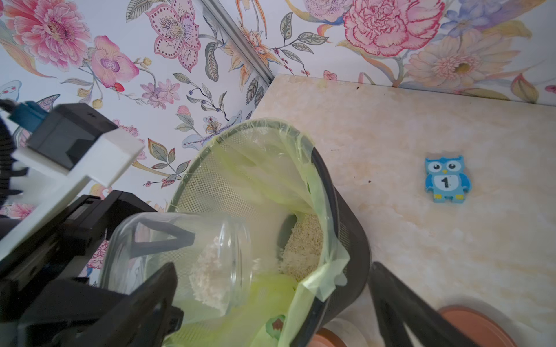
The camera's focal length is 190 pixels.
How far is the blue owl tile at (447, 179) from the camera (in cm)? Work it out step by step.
Actual span ≈ 6.3 cm
Opposite edges: (445, 158), (449, 199)
Span in the image = √((449 - 445)² + (199 - 158)²) = 41 px
Depth = focal length × actual span / span in the image = 190 × 6.3 / 41 = 29.2 cm
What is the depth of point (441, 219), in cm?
30.5
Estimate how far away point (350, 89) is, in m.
0.491
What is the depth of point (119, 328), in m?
0.062
